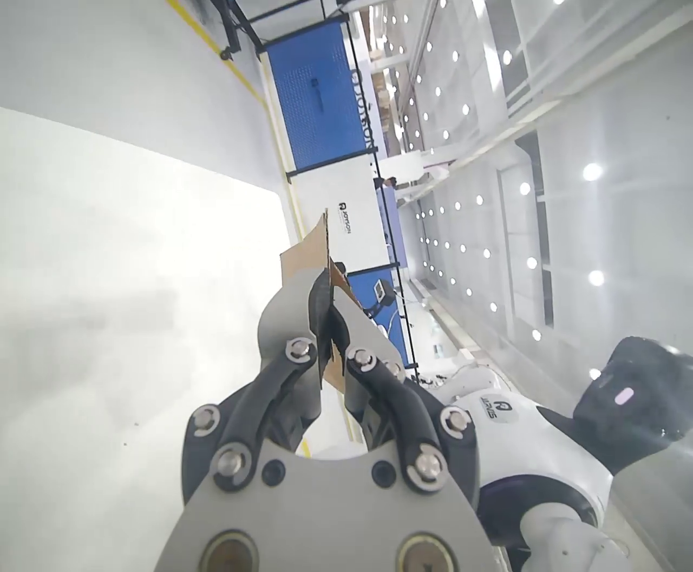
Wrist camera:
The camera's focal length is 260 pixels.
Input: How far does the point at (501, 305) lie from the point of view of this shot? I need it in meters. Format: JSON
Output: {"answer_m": 6.17}
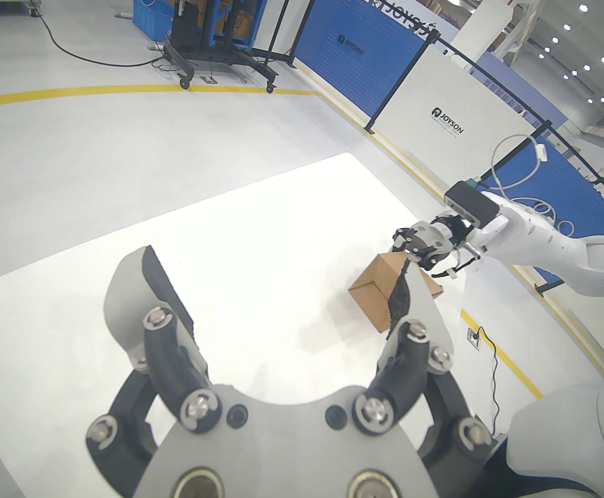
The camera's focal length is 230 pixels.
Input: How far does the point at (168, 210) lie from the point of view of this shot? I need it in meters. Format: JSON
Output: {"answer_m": 1.09}
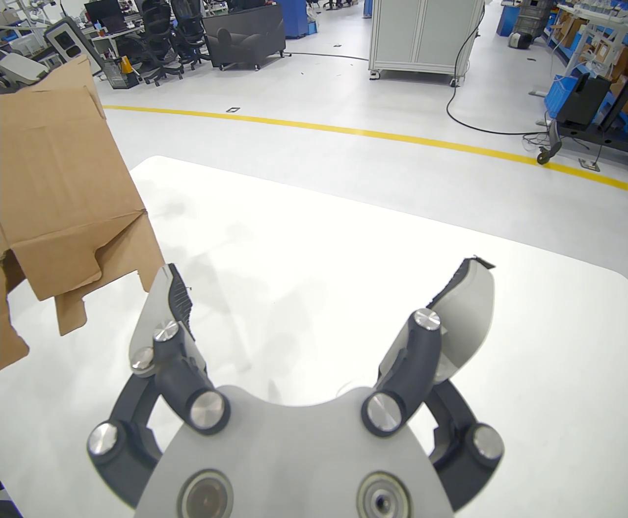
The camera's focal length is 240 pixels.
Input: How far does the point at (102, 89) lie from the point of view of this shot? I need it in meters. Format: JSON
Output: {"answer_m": 3.27}
